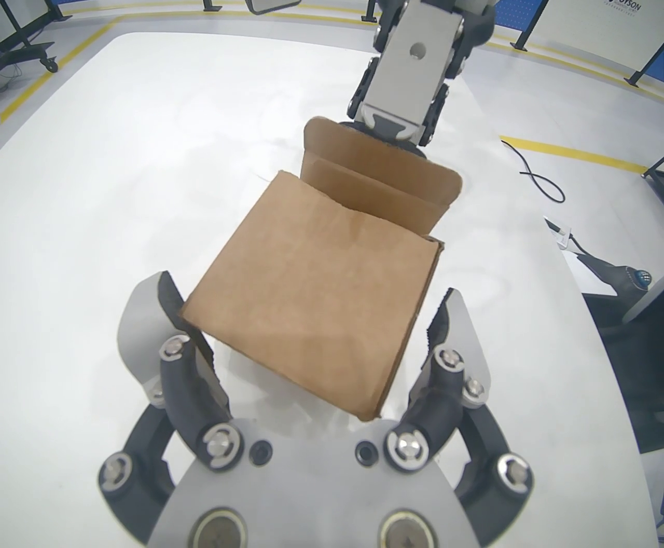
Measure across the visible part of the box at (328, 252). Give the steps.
True span ~ 8.8 cm
Edge pixels: (250, 210), (421, 302)
Apparent span = sqrt((421 - 250)**2 + (302 - 210)**2) = 194 px
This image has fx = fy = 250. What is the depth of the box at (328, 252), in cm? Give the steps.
Distance from the camera = focal length * true span / apparent span = 250 * 8.8 / 194 = 11.3 cm
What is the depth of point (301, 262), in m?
0.110
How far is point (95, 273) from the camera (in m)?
0.176
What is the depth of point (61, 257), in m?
0.179
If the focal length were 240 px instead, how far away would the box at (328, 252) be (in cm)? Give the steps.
Distance from the camera = focal length * true span / apparent span = 240 * 8.8 / 194 = 10.9 cm
